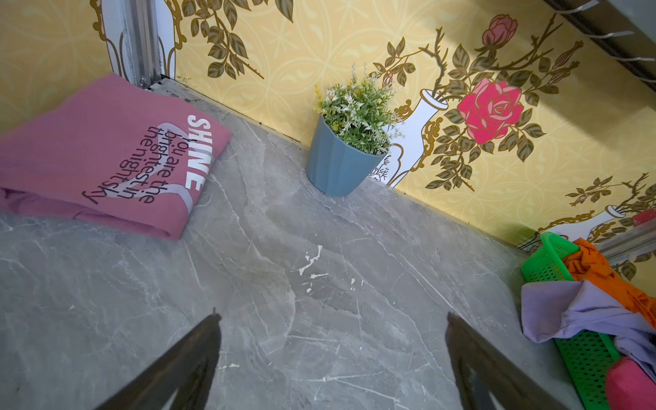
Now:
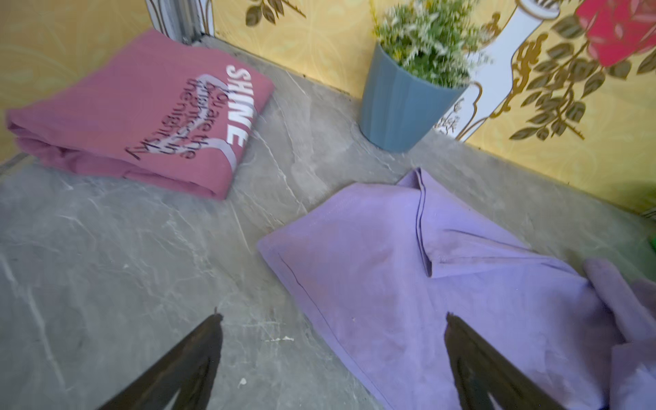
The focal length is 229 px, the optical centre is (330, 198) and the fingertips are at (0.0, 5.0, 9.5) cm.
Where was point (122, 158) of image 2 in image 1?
[79, 202]
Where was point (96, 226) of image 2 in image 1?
[40, 267]
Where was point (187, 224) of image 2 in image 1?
[139, 263]
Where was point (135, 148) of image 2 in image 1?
[92, 192]
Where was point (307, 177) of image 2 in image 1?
[258, 218]
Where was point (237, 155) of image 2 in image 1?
[194, 198]
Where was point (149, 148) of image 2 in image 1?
[106, 192]
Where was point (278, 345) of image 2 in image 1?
[225, 372]
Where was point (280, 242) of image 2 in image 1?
[231, 279]
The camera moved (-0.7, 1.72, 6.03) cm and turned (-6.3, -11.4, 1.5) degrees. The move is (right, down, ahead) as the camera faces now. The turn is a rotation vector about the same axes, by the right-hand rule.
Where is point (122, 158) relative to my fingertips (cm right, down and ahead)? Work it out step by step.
Match in image 1: (79, 202)
Lens distortion: small
Without the rotation = (79, 202) rotated by (6.3, 11.4, -1.5) degrees = (162, 183)
Parallax in x = 162 - 122 = 40 px
Pixels from centre = 162 - 330 = -168 px
Depth = (focal length * move right - pixels from centre * move ahead) / parallax = (229 * (-0.7) - (-168) * 6.03) / 40 = (-160.3 - (-1013.04)) / 40 = 852.74 / 40 = 21.3 cm
Right of the camera ~ -19.4 cm
Down from the camera ~ -3.5 cm
From the fingertips = (right, down, depth) - fingertips = (-19.4, -3.5, 21.3) - (0.0, 5.0, 9.5) = (-19.4, -8.5, 11.8) cm
Between the fingers? no
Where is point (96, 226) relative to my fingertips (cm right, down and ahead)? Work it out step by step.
Match in image 1: (40, 267)
Lens distortion: small
Without the rotation = (40, 267) rotated by (6.3, 11.4, -1.5) degrees = (142, 236)
Parallax in x = 142 - 96 = 46 px
Pixels from centre = 142 - 330 = -188 px
Depth = (focal length * move right - pixels from centre * move ahead) / parallax = (229 * (-0.7) - (-188) * 6.03) / 46 = (-160.3 - (-1133.64)) / 46 = 973.34 / 46 = 21.2 cm
Right of the camera ~ -21.7 cm
Down from the camera ~ 2.4 cm
From the fingertips = (right, down, depth) - fingertips = (-21.7, 2.4, 21.2) - (0.0, 5.0, 9.5) = (-21.7, -2.6, 11.7) cm
Between the fingers? no
